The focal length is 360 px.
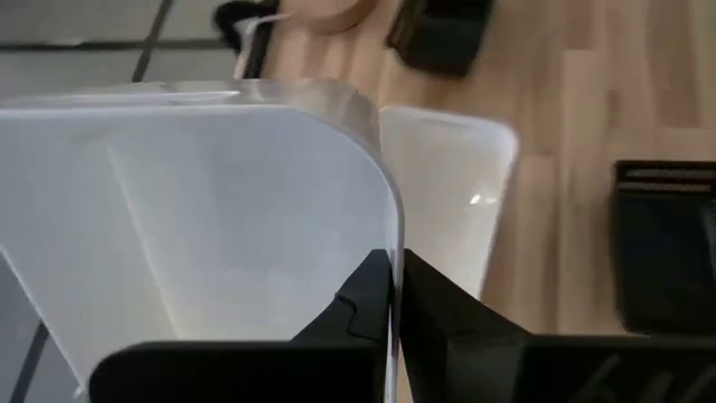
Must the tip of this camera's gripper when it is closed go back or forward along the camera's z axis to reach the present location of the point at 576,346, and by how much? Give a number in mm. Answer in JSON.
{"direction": "back", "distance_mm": 74}

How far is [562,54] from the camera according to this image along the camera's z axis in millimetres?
435

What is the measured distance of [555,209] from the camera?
1.266 ft

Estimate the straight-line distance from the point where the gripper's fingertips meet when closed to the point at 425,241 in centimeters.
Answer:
29.8

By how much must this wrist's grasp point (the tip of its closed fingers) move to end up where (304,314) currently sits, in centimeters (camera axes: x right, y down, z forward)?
(-3.9, 3.7, 7.7)

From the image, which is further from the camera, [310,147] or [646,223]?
[646,223]

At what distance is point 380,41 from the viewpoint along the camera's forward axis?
0.50 metres

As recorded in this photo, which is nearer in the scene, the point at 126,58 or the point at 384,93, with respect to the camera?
the point at 384,93

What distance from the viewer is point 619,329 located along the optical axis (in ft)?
1.12

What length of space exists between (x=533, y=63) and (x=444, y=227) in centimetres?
23.5

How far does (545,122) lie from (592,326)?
22.3 cm

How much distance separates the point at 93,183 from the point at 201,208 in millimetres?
47

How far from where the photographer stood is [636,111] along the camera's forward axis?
0.40 meters

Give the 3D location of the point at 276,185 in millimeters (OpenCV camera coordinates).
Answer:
(-38, -9, 165)

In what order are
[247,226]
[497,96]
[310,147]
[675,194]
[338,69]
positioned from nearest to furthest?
[310,147], [247,226], [675,194], [497,96], [338,69]

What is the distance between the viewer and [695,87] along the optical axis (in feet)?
1.27

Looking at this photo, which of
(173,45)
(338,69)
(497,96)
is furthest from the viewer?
(173,45)

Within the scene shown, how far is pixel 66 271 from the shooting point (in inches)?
6.20

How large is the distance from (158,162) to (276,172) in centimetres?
5.4

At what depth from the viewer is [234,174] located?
0.536ft

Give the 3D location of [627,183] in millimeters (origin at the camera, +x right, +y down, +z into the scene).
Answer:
(271, -22, 366)

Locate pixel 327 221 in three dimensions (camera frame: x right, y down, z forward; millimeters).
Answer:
(-15, 8, 167)

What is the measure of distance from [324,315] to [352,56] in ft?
1.62

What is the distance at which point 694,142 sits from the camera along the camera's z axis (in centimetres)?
37.3

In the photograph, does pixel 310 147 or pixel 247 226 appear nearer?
pixel 310 147

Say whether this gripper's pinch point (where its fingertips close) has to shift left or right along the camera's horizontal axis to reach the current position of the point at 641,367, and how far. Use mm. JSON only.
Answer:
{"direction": "right", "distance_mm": 17}

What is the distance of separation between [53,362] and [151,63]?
4.642 ft
